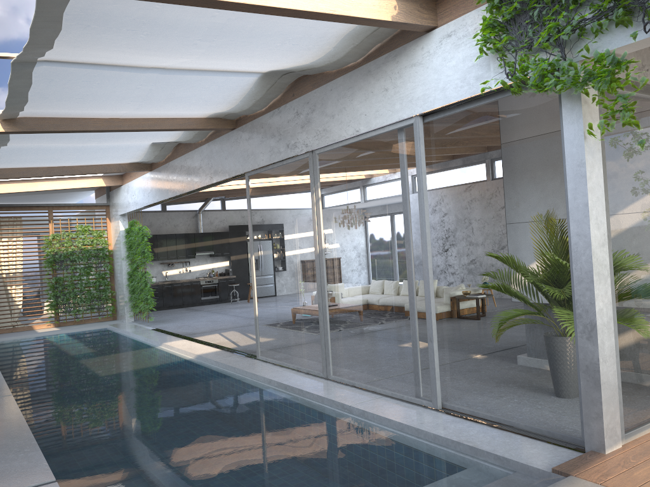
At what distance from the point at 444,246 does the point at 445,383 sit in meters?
1.26

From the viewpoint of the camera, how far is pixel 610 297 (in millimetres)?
3970

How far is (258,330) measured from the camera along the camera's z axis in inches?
322

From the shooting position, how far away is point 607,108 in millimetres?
3656

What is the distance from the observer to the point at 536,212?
4316mm

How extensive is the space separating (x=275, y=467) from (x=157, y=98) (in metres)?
4.45

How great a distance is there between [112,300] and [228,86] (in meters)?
9.93

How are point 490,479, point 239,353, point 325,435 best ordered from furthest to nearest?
point 239,353 → point 325,435 → point 490,479

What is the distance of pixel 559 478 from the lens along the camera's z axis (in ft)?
11.9

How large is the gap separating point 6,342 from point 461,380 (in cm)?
1113

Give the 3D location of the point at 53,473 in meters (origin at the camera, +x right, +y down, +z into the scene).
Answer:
(-2.13, 1.80, 4.41)

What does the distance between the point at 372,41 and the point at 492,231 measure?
7.44 ft

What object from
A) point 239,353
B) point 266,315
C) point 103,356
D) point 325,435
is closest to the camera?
point 325,435

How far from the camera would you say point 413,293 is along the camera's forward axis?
212 inches

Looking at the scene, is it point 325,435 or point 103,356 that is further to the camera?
point 103,356

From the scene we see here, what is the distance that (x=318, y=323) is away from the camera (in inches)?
268

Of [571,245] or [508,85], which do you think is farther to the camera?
[508,85]

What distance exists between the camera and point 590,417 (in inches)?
155

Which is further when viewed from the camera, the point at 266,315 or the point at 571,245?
the point at 266,315

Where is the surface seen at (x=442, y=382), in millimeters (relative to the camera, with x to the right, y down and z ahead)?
(1092, 1299, 5248)

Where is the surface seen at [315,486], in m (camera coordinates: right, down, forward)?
(-0.06, 1.66, 3.85)

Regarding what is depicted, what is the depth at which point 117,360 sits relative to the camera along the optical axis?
364 inches

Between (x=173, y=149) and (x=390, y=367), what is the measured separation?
272 inches
